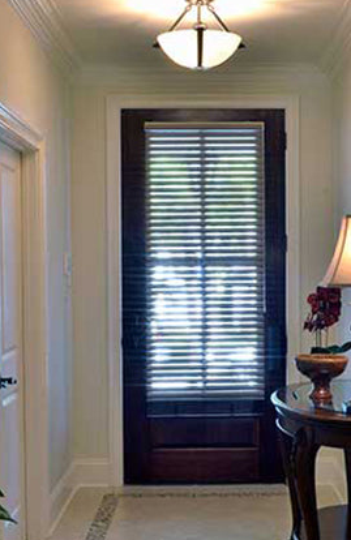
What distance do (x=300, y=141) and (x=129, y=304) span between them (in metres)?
1.50

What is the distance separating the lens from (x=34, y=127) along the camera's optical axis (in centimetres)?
408

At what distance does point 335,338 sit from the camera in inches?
200

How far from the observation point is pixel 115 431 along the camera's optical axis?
17.3 feet

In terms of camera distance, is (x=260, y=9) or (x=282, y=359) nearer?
(x=260, y=9)

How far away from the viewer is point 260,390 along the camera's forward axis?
206 inches

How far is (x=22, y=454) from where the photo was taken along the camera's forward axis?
4165 mm

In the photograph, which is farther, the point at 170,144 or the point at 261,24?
the point at 170,144

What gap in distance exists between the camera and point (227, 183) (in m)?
5.23

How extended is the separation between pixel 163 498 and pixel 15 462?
4.35ft

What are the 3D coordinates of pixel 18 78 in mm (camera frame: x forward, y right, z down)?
(3773, -702, -859)

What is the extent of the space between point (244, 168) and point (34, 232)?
161cm

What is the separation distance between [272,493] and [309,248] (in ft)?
5.11

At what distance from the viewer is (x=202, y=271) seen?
5221mm

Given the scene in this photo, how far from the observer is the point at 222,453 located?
5.27 meters

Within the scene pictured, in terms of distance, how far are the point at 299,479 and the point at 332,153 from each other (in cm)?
257

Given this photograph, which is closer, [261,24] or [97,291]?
[261,24]

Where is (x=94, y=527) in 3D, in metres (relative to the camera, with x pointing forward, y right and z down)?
(4.47, -0.44, 1.39)

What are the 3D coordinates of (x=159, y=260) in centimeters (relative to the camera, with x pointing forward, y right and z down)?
(525, -10, -6)

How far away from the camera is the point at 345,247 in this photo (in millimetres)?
3216

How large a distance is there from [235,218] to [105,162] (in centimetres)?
90
